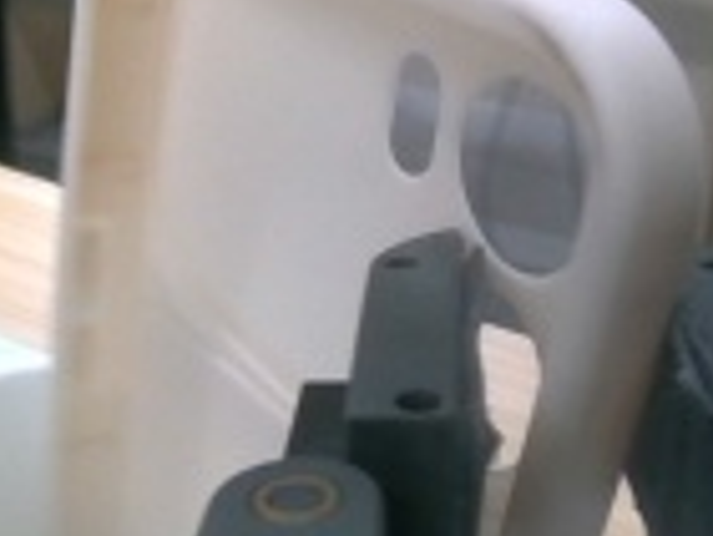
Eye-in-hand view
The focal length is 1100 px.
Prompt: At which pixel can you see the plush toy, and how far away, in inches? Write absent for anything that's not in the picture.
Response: absent

Prompt: Locate the case and estimate the distance from the camera (inches). Write absent for anything that's not in the picture.
Response: (219,285), 6 inches

